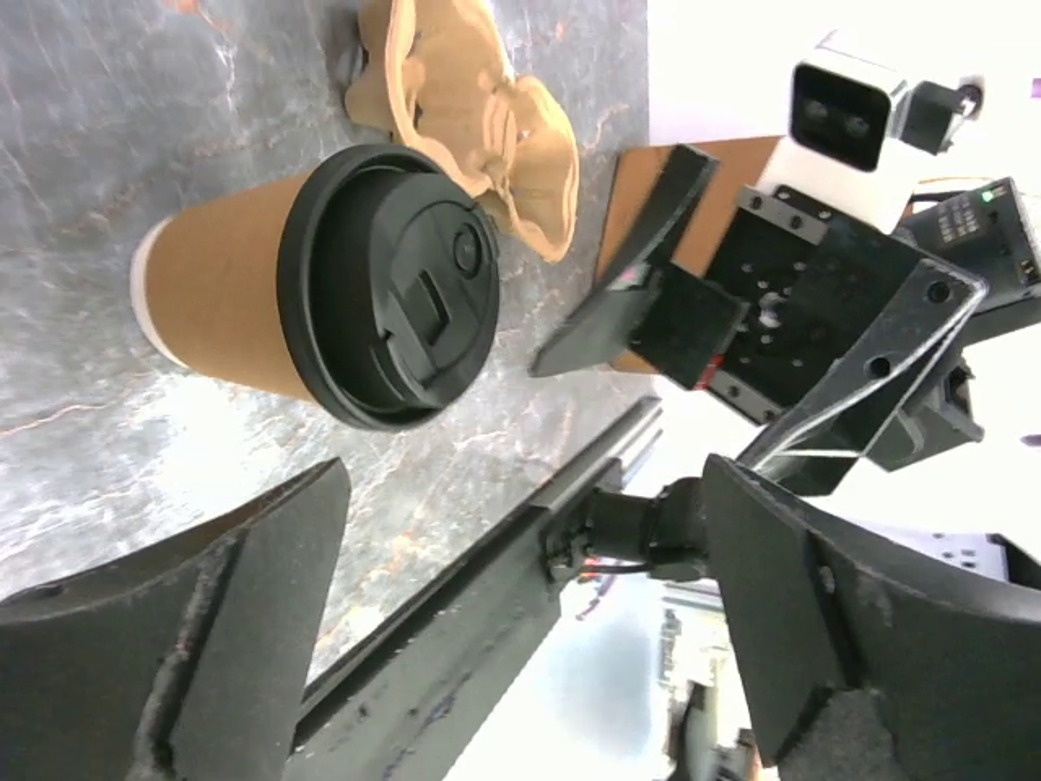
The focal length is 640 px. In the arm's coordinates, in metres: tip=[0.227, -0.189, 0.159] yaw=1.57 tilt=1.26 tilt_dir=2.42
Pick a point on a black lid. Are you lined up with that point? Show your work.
Black lid: at (387, 269)
Going straight down, the gripper lands at: (119, 431)
Offset right in the picture ~ 0.010 m
Offset up in the picture ~ 0.050 m
Picture right, in the arm's axes = (cos(yaw), sin(yaw)) = (cos(1.57), sin(1.57)) = (0.001, 1.000)
Picture up, in the arm's axes = (-sin(yaw), cos(yaw)) = (-1.000, 0.001)
Move = offset right * picture right + offset up * picture up = 0.010 * (0.001, 1.000) + 0.050 * (-1.000, 0.001) = (-0.050, 0.010) m
Goal = tip + move = (0.227, -0.189) + (-0.050, 0.010) = (0.177, -0.179) m
Length of the move = sqrt((-0.050)**2 + 0.010**2) = 0.051 m
Lined up (within 0.02 m)? 0.051 >= 0.02, so no
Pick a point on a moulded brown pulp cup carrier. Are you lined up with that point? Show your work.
Moulded brown pulp cup carrier: at (439, 88)
Going straight down, the gripper lands at: (119, 431)
Offset right in the picture ~ 0.175 m
Offset up in the picture ~ 0.170 m
Picture right, in the arm's axes = (cos(yaw), sin(yaw)) = (cos(1.57), sin(1.57)) = (0.001, 1.000)
Picture up, in the arm's axes = (-sin(yaw), cos(yaw)) = (-1.000, 0.001)
Move = offset right * picture right + offset up * picture up = 0.175 * (0.001, 1.000) + 0.170 * (-1.000, 0.001) = (-0.170, 0.175) m
Goal = tip + move = (0.227, -0.189) + (-0.170, 0.175) = (0.057, -0.014) m
Length of the move = sqrt((-0.170)**2 + 0.175**2) = 0.244 m
Lined up (within 0.02 m)? 0.244 >= 0.02, so no
